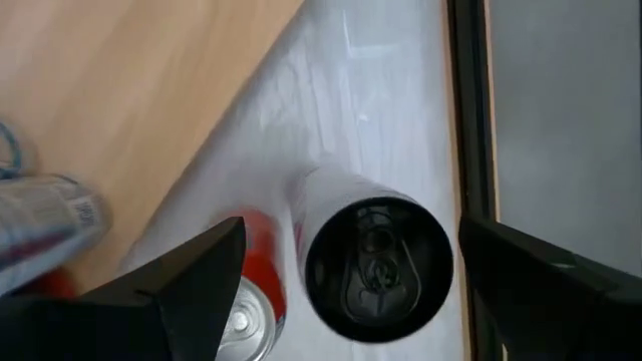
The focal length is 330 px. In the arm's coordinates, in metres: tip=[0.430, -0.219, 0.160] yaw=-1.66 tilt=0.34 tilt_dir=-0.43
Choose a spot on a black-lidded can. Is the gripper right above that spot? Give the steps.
Black-lidded can: at (373, 245)
Spot straight below the gripper: (346, 230)
Gap right in the image: about 0.010 m
Gap up in the image: about -0.005 m
Image right, in the arm's axes = (cos(yaw), sin(yaw)) = (cos(-1.66), sin(-1.66)) = (-0.089, -0.996)
Image up, in the arm's axes = (-sin(yaw), cos(yaw)) = (0.996, -0.089)
Move = gap right * image right + gap up * image up = 0.010 * (-0.089, -0.996) + (-0.005) * (0.996, -0.089) = (-0.006, -0.010) m
Goal = tip + move = (0.430, -0.219) + (-0.006, -0.010) = (0.424, -0.229) m
Distance to move = sqrt((-0.006)^2 + (-0.010)^2) = 0.012 m
Lined up (within 0.02 m)? 0.012 < 0.02, so yes
